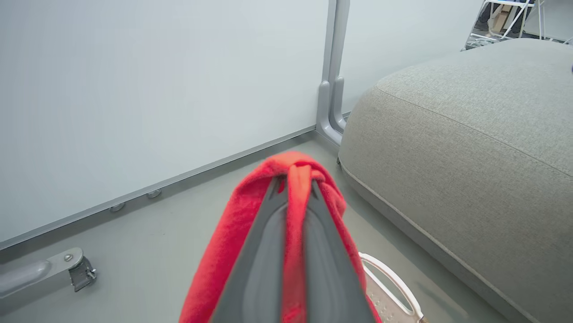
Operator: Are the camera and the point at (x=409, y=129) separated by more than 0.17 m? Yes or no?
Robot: Yes
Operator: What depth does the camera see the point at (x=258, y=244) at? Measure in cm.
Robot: 6.3 cm
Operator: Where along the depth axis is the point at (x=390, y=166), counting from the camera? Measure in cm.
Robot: 43.5 cm
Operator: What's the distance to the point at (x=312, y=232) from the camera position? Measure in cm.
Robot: 6.7 cm
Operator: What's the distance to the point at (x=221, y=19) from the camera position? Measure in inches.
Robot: 17.7 in
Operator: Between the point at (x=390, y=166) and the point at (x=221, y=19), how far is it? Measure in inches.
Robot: 18.1 in
